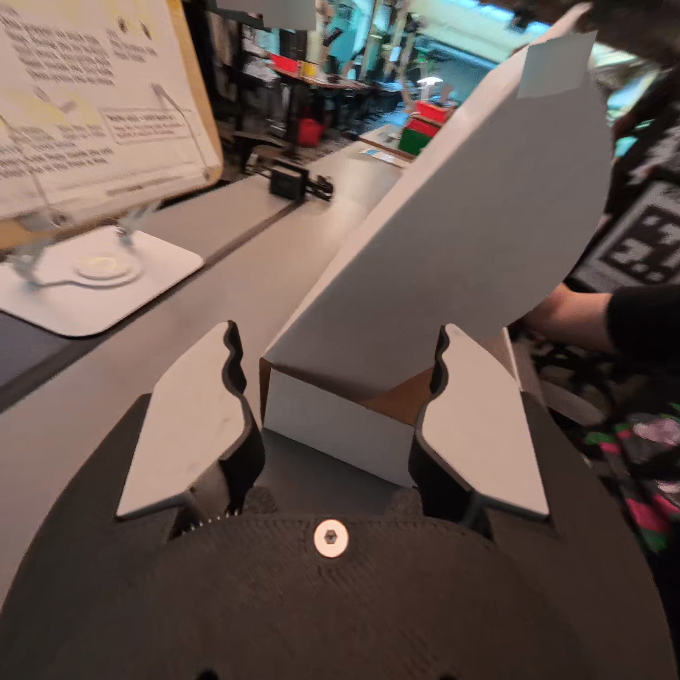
Q1. What depth does the camera see the point at (47, 10) at?
A: 8.7in B: 6.2in
A1. A: 8.7in

Q2. Estimate depth: the white box @ (331, 434).
A: 20.1in B: 10.7in C: 5.6in D: 38.0in
A2. B: 10.7in

Q3. If you measured from the camera, how much farther would the point at (618, 57) be than the point at (141, 194)?
A: 56.8in B: 269.3in C: 160.3in D: 95.5in
A3. C: 160.3in

Q4. What's the as-the-crow-flies distance from the white box @ (331, 434) to the point at (92, 412)?
A: 8.9in B: 12.5in C: 6.3in
A4. A: 8.9in

